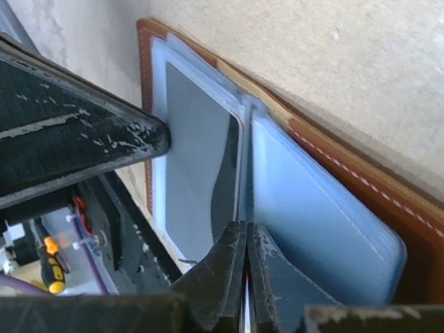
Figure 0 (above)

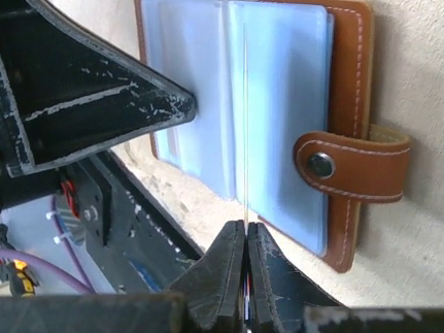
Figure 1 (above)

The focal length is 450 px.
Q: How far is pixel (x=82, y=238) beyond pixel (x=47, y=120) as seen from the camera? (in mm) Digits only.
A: 271
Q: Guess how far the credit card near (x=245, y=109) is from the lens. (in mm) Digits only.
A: 194
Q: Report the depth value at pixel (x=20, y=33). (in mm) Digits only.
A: 178
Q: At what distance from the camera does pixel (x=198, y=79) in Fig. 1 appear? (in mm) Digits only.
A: 217
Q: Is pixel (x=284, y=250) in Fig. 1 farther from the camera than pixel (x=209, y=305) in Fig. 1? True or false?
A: True.
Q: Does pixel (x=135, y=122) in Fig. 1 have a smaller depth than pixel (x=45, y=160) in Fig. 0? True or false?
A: False.
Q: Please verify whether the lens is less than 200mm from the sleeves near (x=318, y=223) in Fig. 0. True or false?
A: True.
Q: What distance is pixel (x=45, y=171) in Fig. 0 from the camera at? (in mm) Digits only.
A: 174
